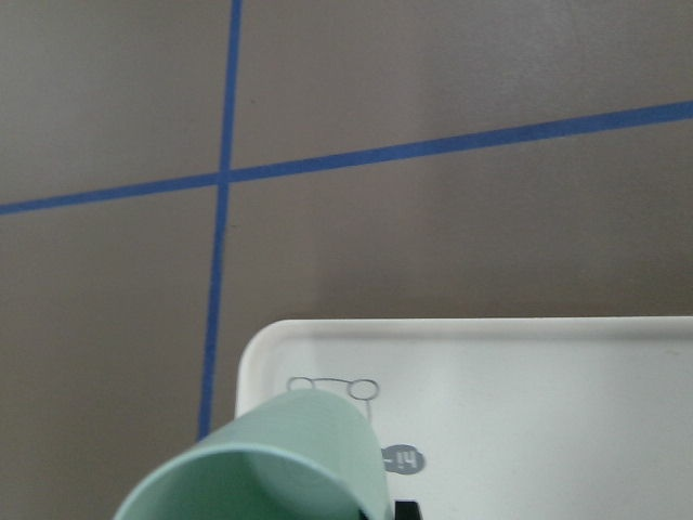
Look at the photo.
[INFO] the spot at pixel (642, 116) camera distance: 11.1 in.
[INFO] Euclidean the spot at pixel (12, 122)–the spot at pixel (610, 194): 22.1 in.
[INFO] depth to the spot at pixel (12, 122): 20.5 in.
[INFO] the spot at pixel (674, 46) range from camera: 11.0 in.
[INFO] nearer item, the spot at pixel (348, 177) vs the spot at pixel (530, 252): The spot at pixel (530, 252).
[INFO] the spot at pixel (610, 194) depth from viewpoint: 11.1 in.
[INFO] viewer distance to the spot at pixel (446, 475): 11.3 in.
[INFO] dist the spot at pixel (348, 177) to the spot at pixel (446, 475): 7.9 in.
